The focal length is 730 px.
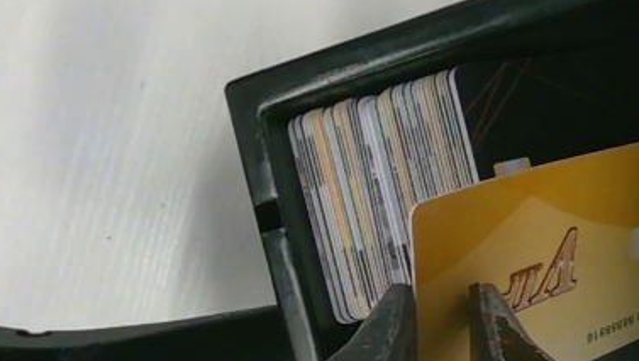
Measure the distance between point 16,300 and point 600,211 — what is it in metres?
0.26

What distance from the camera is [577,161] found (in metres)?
0.14

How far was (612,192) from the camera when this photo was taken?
0.482 ft

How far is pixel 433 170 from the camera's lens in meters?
0.17

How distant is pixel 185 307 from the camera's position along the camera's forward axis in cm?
29.1

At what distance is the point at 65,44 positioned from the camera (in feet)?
1.02

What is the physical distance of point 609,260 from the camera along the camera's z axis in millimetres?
148

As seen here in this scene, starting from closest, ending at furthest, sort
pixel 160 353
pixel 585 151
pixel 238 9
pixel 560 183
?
pixel 560 183 → pixel 585 151 → pixel 160 353 → pixel 238 9

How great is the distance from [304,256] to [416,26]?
62mm

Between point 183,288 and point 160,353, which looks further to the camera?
point 183,288

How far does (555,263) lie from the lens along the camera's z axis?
0.14 m

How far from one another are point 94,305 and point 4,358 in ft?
0.34

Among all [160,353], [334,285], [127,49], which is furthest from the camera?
[127,49]

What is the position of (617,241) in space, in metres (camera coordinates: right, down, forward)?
(0.064, 0.013, 0.149)

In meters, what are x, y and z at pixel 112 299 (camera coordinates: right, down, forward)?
(-0.080, 0.047, 0.306)

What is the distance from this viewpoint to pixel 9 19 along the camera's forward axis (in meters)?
0.32

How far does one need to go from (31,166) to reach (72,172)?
0.02 meters

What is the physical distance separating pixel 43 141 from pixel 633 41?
0.24m

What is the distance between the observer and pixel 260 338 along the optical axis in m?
0.23

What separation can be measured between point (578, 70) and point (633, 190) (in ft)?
0.10

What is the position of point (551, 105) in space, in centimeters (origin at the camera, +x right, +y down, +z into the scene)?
(5.3, -1.7, 16.3)

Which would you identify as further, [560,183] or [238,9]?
[238,9]

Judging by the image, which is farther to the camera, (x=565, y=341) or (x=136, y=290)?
(x=136, y=290)
